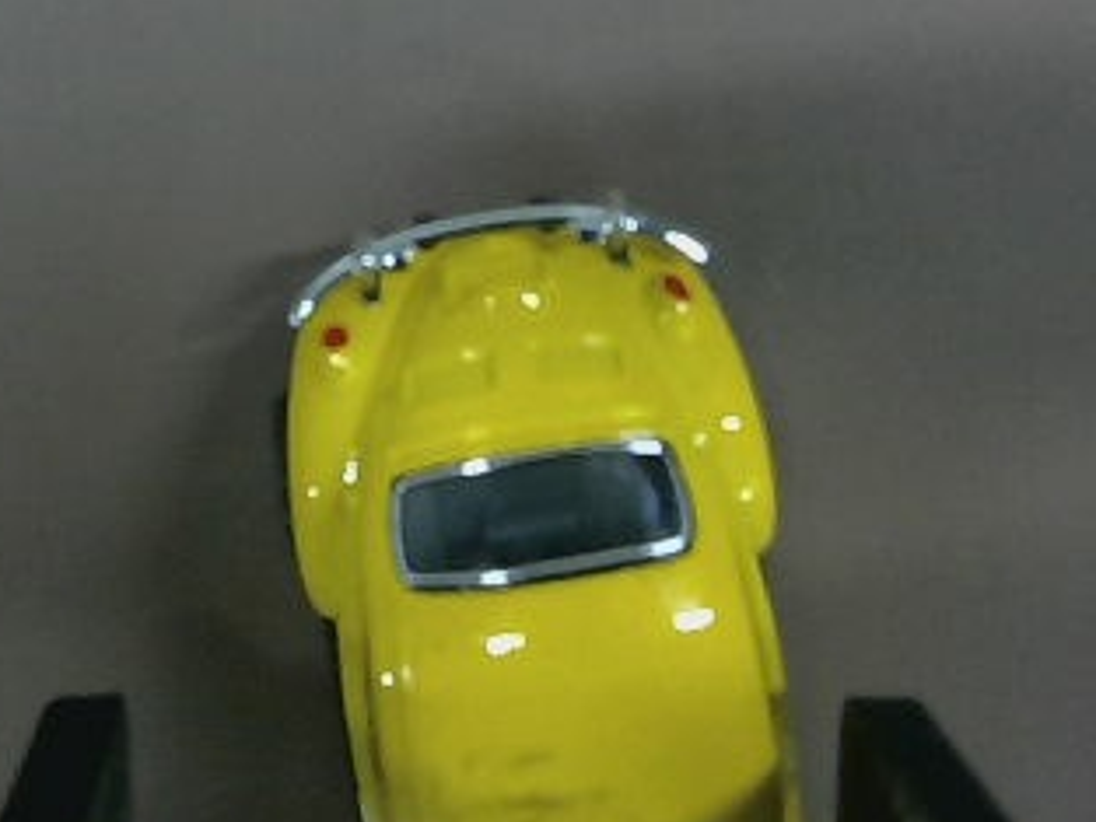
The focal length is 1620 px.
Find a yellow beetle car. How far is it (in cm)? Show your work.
Pixel: (530, 477)
Edge pixels: (336, 660), (767, 605)
Size in the image = √((767 − 336)² + (660 − 605)²) = 434 px
Real size ≈ 3.9 cm
Depth = focal length × real size ÷ size in the image = 1620 × 3.9 ÷ 434 = 14.6 cm
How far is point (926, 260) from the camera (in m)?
0.176
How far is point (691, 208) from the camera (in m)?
0.175
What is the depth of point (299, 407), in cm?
15.5
